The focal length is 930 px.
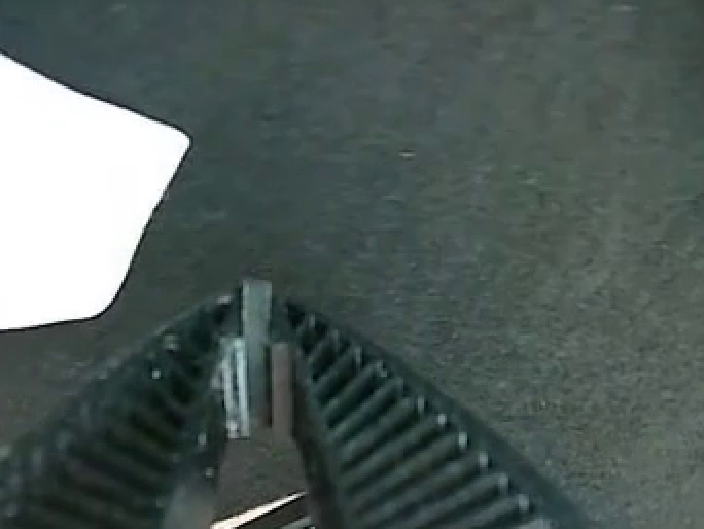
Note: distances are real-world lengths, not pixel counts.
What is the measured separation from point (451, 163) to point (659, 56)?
4.5 cm

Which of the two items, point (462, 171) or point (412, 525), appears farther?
point (462, 171)

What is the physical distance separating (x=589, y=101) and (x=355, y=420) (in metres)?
0.10

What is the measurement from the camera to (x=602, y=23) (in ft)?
0.57

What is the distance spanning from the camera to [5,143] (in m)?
0.17

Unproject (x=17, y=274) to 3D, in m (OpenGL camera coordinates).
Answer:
(-0.068, -0.002, -0.191)

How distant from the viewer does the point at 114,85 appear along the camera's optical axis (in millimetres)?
174

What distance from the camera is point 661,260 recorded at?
0.20 meters

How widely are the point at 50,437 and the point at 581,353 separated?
14.2 cm

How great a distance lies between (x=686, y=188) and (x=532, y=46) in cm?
4.8

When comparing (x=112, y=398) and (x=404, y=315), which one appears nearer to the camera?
(x=112, y=398)

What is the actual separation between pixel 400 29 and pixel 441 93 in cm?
1.5

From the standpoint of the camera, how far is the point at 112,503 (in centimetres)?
9.4

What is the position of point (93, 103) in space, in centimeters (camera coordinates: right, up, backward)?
(-4.9, 3.0, -17.4)

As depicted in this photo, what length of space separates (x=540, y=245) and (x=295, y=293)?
0.174ft

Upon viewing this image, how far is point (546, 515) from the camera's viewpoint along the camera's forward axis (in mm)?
93

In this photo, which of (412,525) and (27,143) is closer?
(412,525)

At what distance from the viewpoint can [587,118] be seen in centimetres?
18.4

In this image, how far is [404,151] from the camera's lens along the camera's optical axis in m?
0.18

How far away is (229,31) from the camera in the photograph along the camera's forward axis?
0.17 metres

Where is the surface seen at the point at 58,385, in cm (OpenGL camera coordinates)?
(-6.4, -2.6, -20.8)
